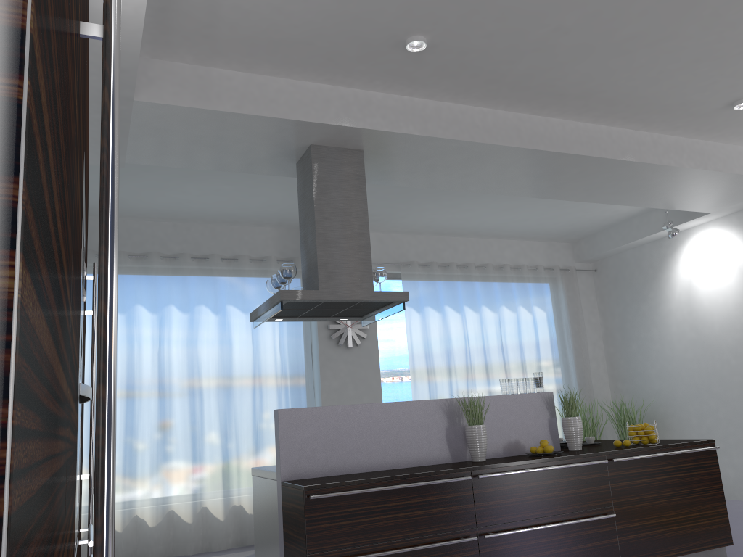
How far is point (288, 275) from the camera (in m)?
4.540
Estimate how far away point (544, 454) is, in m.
4.593
